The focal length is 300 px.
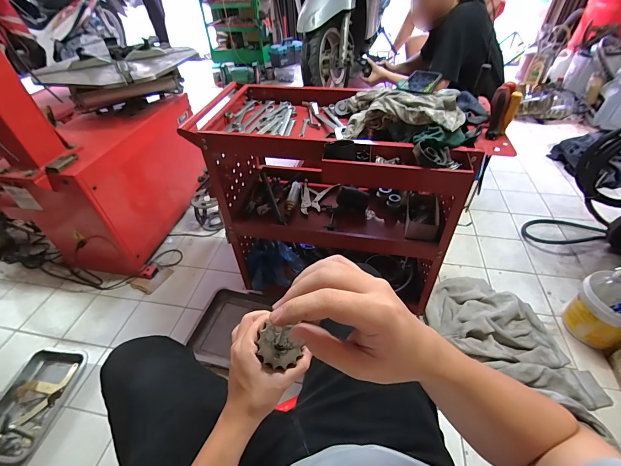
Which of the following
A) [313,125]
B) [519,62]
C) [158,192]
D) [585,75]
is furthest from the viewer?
[519,62]

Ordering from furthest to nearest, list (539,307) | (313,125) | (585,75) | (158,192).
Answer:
(585,75) → (158,192) → (539,307) → (313,125)

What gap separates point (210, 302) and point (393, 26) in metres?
2.223

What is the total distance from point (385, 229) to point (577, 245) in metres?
1.004

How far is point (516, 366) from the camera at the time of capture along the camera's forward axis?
91.3 centimetres

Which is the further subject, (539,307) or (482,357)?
(539,307)

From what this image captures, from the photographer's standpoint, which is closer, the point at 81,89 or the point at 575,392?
the point at 575,392

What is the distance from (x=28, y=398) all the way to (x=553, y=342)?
1714 mm

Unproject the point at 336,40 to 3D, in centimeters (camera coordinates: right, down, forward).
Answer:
(12.3, -91.4, 144.6)

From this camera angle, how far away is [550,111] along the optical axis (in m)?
1.863

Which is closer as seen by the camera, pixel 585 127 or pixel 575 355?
pixel 575 355

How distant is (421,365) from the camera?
224mm

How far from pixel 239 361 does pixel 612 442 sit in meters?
1.050

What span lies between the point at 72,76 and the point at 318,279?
139.0 centimetres

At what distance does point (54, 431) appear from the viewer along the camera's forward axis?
895mm

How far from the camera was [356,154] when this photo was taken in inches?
26.68

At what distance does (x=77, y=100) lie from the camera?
120.5 cm

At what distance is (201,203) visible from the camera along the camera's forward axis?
149.2 cm

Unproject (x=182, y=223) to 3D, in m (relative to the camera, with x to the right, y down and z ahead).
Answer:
(-0.649, -0.048, 1.540)

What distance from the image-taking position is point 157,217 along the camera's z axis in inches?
57.32

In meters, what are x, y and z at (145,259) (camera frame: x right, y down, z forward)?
(-0.729, 0.116, 1.338)

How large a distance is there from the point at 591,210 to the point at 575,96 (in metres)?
1.014

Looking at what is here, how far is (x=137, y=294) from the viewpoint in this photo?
1241 millimetres
